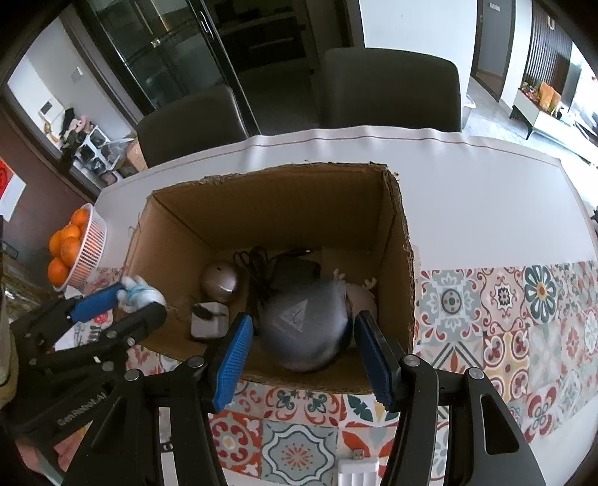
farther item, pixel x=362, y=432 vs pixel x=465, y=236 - Pixel x=465, y=236
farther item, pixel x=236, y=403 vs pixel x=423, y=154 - Pixel x=423, y=154
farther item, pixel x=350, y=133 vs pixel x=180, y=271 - Pixel x=350, y=133
